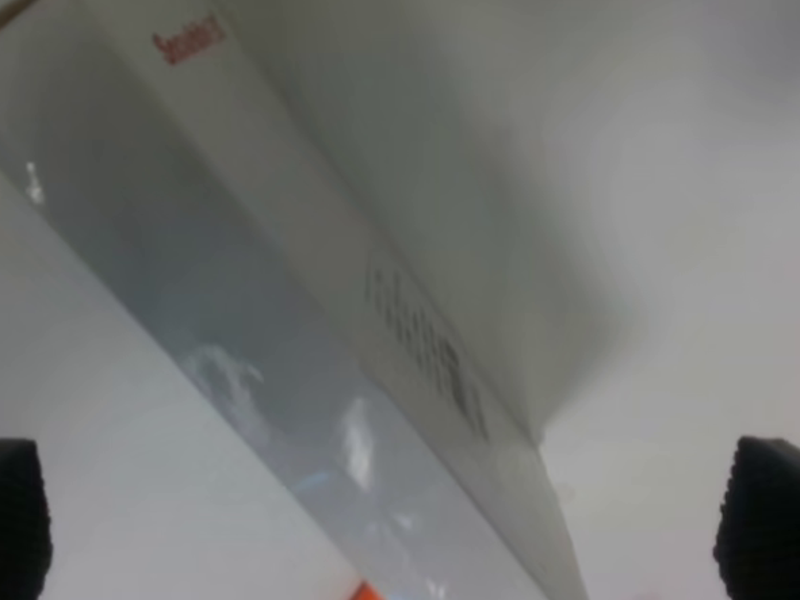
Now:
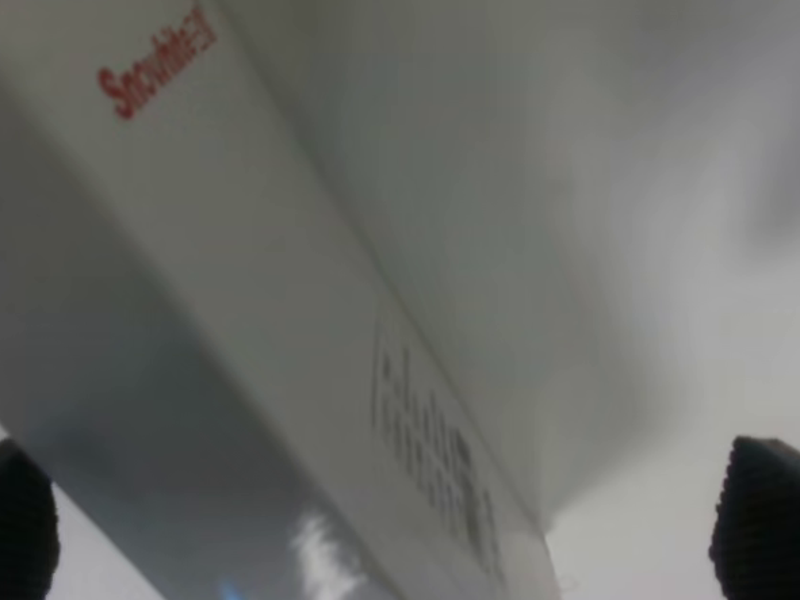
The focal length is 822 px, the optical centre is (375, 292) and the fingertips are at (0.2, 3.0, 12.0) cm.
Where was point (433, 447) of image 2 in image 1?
[422, 338]
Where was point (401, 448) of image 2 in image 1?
[392, 328]
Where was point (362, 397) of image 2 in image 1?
[358, 287]
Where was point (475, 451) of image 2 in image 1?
[463, 359]
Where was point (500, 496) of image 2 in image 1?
[489, 403]
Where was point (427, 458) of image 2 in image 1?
[415, 340]
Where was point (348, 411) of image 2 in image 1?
[346, 288]
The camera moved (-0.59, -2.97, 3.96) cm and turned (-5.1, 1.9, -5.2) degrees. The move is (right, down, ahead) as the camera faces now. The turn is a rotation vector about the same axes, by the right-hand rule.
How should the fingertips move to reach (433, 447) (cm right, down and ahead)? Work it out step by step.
In image 1: (422, 338)
Lens distortion: small
Corrected for the turn = (422, 338) rotated by (5.1, -1.9, 5.2) degrees = (394, 268)
Shift in y = 268 − 447 = -179 px
Pixels from centre = 268 − 292 = -24 px
Depth = (focal length × move down − pixels from centre × move ahead) / shift = (822 × (-2.97) − (-24) × 3.96) / (-179) = (-2441.34 − (-95.04)) / (-179) = -2346.3 / (-179) = 13.1 cm
Right of the camera = (x − centre x) × depth / focal length = (433 − 375) × 13.1 / 822 = 0.9 cm
Down from the camera = (y − centre y) × depth / focal length = (447 − 292) × 13.1 / 822 = 2.5 cm
From the fingertips = (right, down, depth) − fingertips = (0.9, 2.5, 13.1) − (0.2, 3.0, 12.0) = (0.7, -0.5, 1.1) cm
Between the fingers? maybe
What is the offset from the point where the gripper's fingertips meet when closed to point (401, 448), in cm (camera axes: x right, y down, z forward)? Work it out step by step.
In image 1: (392, 328)
Lens distortion: small
Corrected for the turn = (392, 328) rotated by (5.1, -1.9, 5.2) degrees = (365, 255)
Shift in y = 255 − 448 = -193 px
Pixels from centre = 255 − 292 = -37 px
Depth = (focal length × move down − pixels from centre × move ahead) / shift = (822 × (-2.97) − (-37) × 3.96) / (-193) = (-2441.34 − (-146.52)) / (-193) = -2294.82 / (-193) = 11.9 cm
Right of the camera = (x − centre x) × depth / focal length = (401 − 375) × 11.9 / 822 = 0.4 cm
Down from the camera = (y − centre y) × depth / focal length = (448 − 292) × 11.9 / 822 = 2.3 cm
From the fingertips = (right, down, depth) − fingertips = (0.4, 2.3, 11.9) − (0.2, 3.0, 12.0) = (0.2, -0.7, -0.1) cm
Between the fingers? yes
